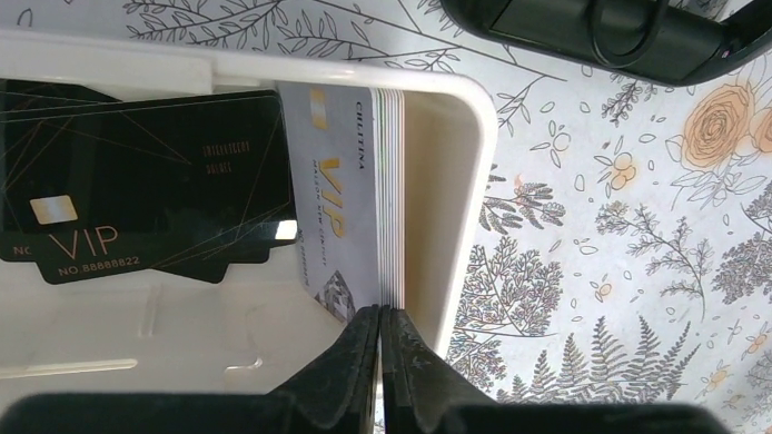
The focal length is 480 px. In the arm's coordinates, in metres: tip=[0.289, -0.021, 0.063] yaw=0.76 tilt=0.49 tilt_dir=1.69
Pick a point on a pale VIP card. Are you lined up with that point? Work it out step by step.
Pale VIP card: pixel (333, 267)
Where the gripper would land: (346, 251)
Gap right in the image ≈ -0.011 m
Gap up in the image ≈ 0.008 m (as if seen from straight overhead; perspective puts the point's pixel below the landing spot)
Image right, in the arm's axes = (cos(yaw), sin(yaw)) = (cos(0.76), sin(0.76)) = (0.725, 0.689)
Image up, in the arm's axes = (-sin(yaw), cos(yaw)) = (-0.689, 0.725)
Move = gap right · image right + gap up · image up = -0.011 · (0.725, 0.689) + 0.008 · (-0.689, 0.725) = (-0.013, -0.002) m
New position = tip + move = (0.289, -0.021) + (-0.013, -0.002) = (0.276, -0.023) m
Distance to move = √((-0.013)² + (-0.002)²) = 0.013 m
Lined up (within 0.02 m)? 0.013 < 0.02, so yes
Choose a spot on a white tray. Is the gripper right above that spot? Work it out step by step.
White tray: pixel (146, 331)
Where the gripper would land: (346, 251)
Gap right in the image ≈ -0.073 m
Gap up in the image ≈ -0.008 m
Image right, in the arm's axes = (cos(yaw), sin(yaw)) = (cos(0.76), sin(0.76)) = (0.725, 0.689)
Image up, in the arm's axes = (-sin(yaw), cos(yaw)) = (-0.689, 0.725)
Move = gap right · image right + gap up · image up = -0.073 · (0.725, 0.689) + (-0.008) · (-0.689, 0.725) = (-0.047, -0.056) m
New position = tip + move = (0.289, -0.021) + (-0.047, -0.056) = (0.242, -0.077) m
Distance to move = √((-0.047)² + (-0.056)²) = 0.073 m
Lined up (within 0.02 m)? 0.073 ≥ 0.02, so no
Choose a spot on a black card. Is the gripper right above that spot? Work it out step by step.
Black card: pixel (136, 176)
Where the gripper would land: (346, 251)
Gap right in the image ≈ -0.067 m
Gap up in the image ≈ 0.038 m
Image right, in the arm's axes = (cos(yaw), sin(yaw)) = (cos(0.76), sin(0.76)) = (0.725, 0.689)
Image up, in the arm's axes = (-sin(yaw), cos(yaw)) = (-0.689, 0.725)
Move = gap right · image right + gap up · image up = -0.067 · (0.725, 0.689) + 0.038 · (-0.689, 0.725) = (-0.075, -0.019) m
New position = tip + move = (0.289, -0.021) + (-0.075, -0.019) = (0.214, -0.040) m
Distance to move = √((-0.075)² + (-0.019)²) = 0.077 m
Lined up (within 0.02 m)? 0.077 ≥ 0.02, so no
